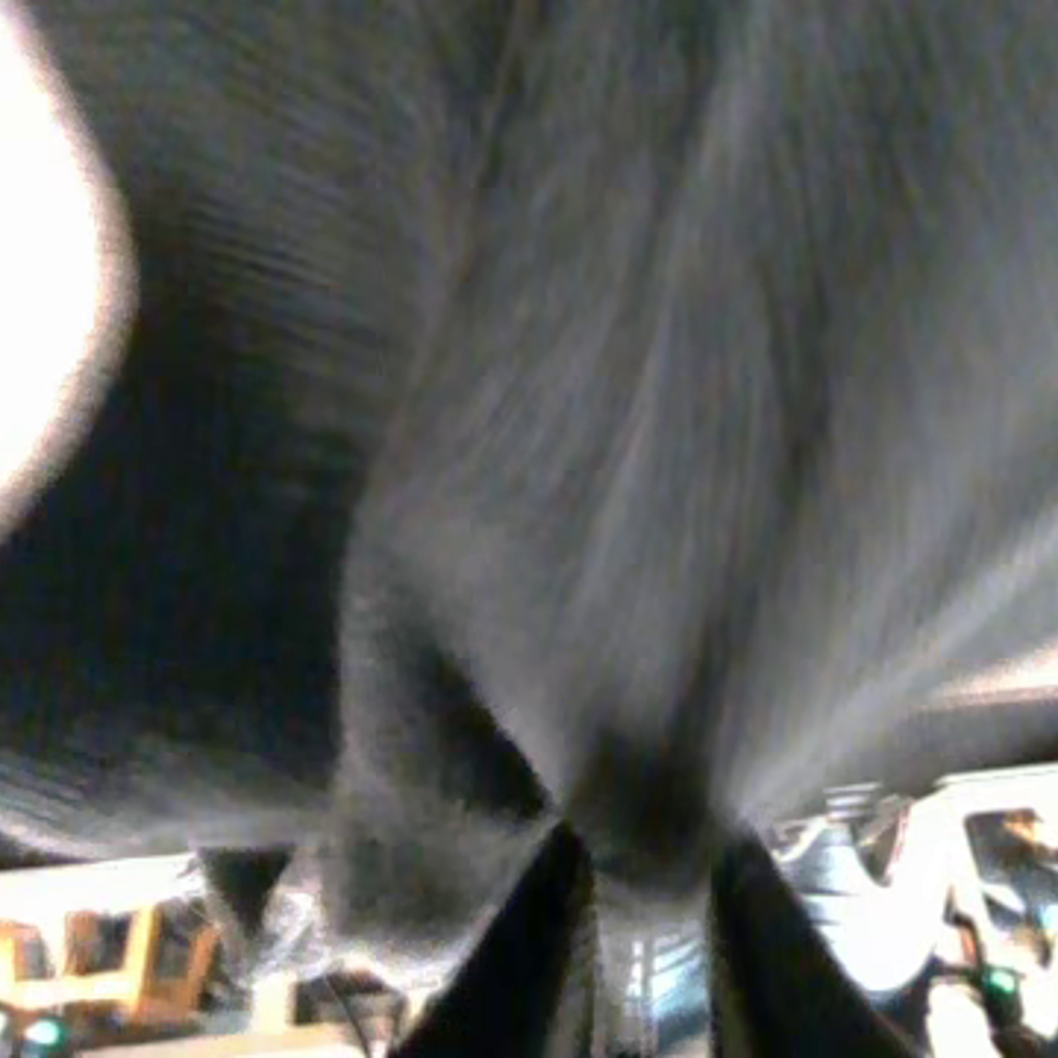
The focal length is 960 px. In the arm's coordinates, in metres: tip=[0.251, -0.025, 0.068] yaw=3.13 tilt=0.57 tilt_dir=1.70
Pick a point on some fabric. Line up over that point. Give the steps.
Fabric: at (733, 342)
Where the gripper would land: (612, 301)
Offset right in the picture ≈ 0.018 m
Offset up in the picture ≈ -0.010 m
Picture right, in the arm's axes = (cos(yaw), sin(yaw)) = (cos(3.13), sin(3.13)) = (-1.000, 0.012)
Picture up, in the arm's axes = (-sin(yaw), cos(yaw)) = (-0.012, -1.000)
Move = offset right × picture right + offset up × picture up = 0.018 × (-1.000, 0.012) + (-0.010) × (-0.012, -1.000) = (-0.018, 0.010) m
Target = tip + move = (0.251, -0.025) + (-0.018, 0.010) = (0.233, -0.015) m
Distance to move = √((-0.018)² + 0.010²) = 0.021 m
Lined up already (within 0.02 m)? 0.021 ≥ 0.02, so no
